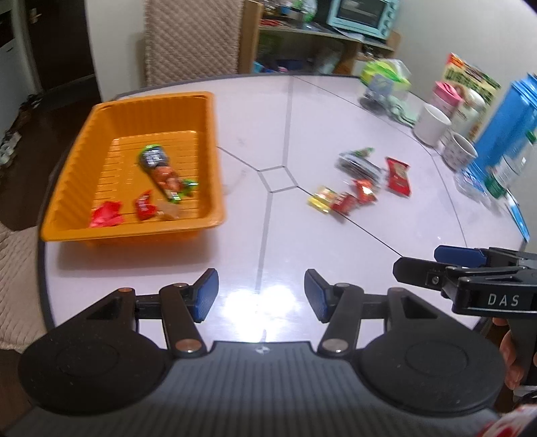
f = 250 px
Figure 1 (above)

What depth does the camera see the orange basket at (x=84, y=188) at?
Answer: 286 millimetres.
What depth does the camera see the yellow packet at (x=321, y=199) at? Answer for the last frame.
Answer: 355 millimetres.
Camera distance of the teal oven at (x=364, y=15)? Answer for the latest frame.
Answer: 976 millimetres.
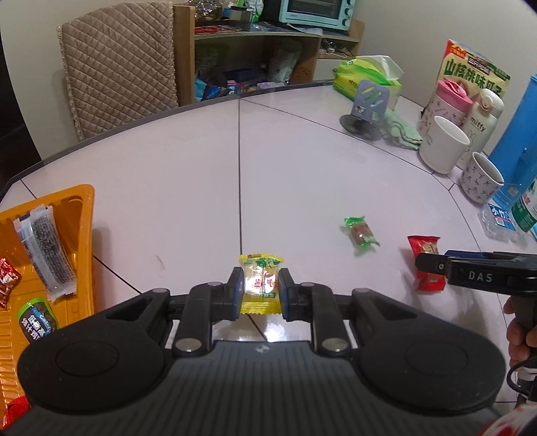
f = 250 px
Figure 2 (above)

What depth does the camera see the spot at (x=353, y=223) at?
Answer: 266 millimetres.
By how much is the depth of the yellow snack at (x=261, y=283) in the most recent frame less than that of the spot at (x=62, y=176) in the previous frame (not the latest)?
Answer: 96 millimetres.
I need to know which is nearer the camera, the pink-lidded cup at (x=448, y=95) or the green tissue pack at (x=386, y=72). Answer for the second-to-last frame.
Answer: The pink-lidded cup.
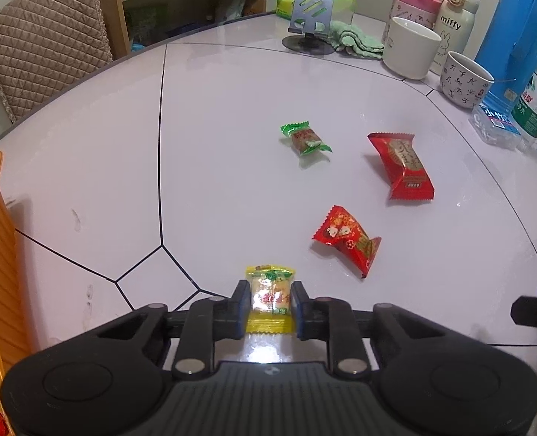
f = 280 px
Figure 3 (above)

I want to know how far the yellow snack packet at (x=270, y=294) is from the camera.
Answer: 155 millimetres.
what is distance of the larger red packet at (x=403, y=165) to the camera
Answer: 208 millimetres.
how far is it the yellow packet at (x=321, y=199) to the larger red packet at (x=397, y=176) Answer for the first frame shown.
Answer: 160 millimetres.
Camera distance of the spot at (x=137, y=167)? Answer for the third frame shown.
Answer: 230 millimetres.
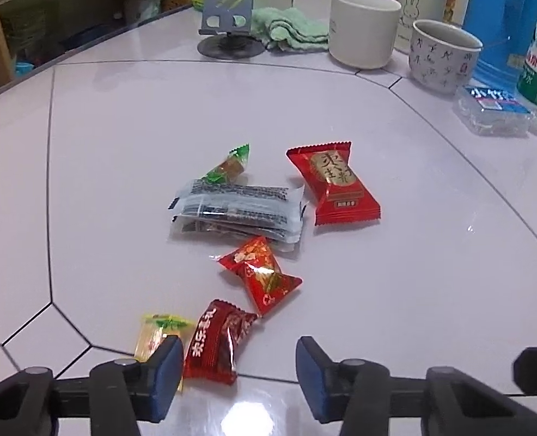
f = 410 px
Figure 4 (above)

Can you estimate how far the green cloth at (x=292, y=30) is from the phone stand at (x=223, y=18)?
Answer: 87 millimetres.
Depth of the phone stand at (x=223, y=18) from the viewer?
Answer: 443 millimetres.
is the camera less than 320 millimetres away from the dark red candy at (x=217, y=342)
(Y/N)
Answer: Y.
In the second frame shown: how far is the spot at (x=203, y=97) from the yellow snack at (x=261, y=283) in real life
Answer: 925 millimetres.
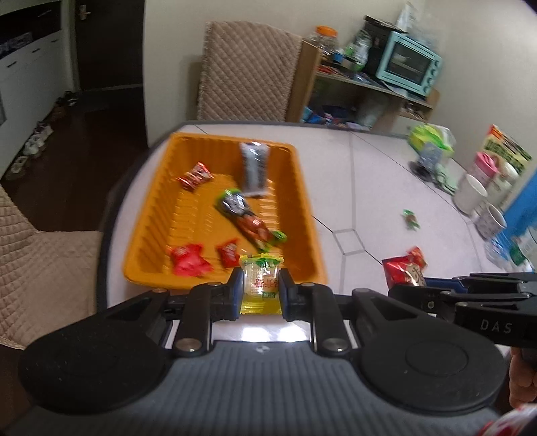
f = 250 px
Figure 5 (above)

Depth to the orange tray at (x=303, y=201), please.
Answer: 339 millimetres.
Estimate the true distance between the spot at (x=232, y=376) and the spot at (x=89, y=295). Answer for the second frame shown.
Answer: 140 millimetres.
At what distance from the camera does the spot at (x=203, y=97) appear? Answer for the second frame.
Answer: 900 millimetres.
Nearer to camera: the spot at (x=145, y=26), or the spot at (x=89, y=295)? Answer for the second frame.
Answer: The spot at (x=89, y=295).
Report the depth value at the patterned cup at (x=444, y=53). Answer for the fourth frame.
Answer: 394 millimetres.
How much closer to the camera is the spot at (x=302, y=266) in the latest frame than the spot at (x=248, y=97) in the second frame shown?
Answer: 167 millimetres.
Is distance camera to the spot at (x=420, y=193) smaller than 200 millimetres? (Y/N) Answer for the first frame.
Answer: N.
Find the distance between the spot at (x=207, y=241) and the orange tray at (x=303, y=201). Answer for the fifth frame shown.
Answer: 145 millimetres.
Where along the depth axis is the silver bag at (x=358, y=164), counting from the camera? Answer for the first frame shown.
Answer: 392 millimetres.
